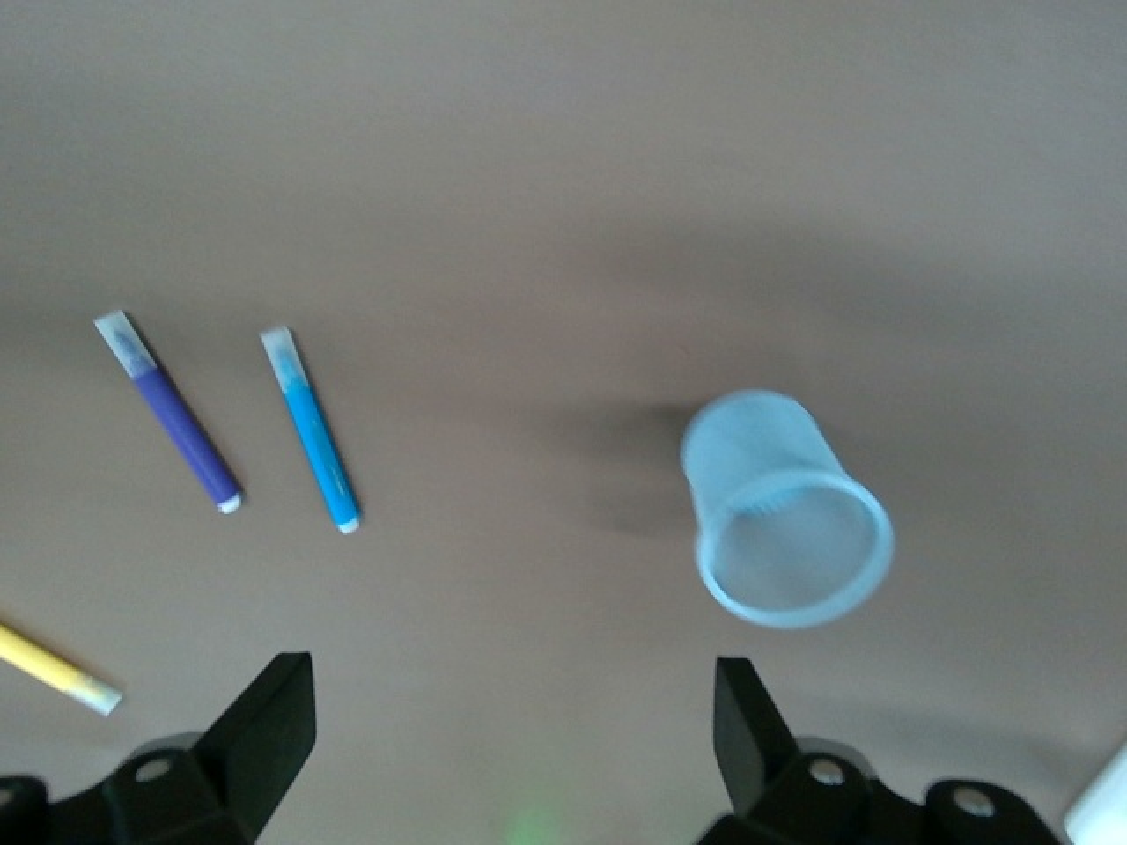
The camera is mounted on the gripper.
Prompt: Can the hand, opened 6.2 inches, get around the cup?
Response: Yes

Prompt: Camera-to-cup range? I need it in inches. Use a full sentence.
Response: From the viewpoint of this photo, the cup is 15.5 inches away.

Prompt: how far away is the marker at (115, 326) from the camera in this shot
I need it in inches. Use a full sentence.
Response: Along the camera's viewing axis, the marker at (115, 326) is 14.8 inches out.

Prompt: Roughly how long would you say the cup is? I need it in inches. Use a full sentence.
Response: From one end to the other, the cup is roughly 5.1 inches.

